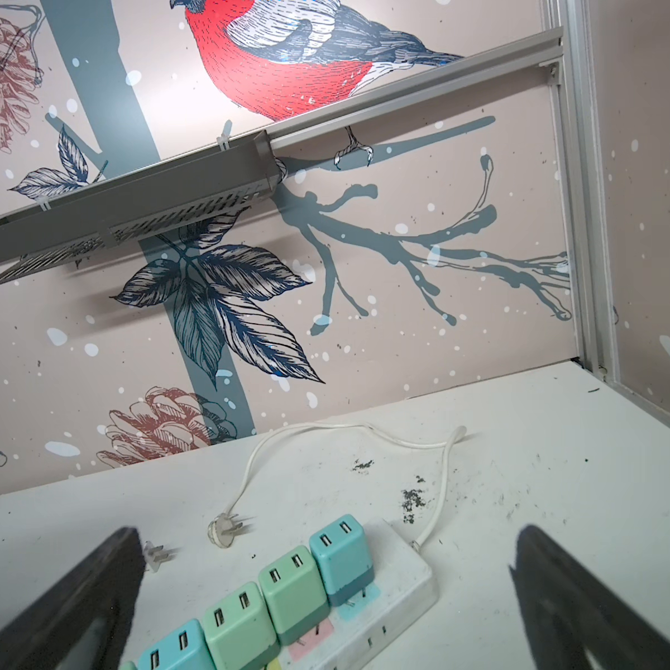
**Question:** If this photo were mirrored left-to-right, would the white square socket block at (369, 624) then appear to the left of the teal plug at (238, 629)?
**Answer:** Yes

**Question:** If a tool must reach the white square socket block at (369, 624) from the side facing the teal plug, is that right or left, from the camera's view?
**Answer:** Left

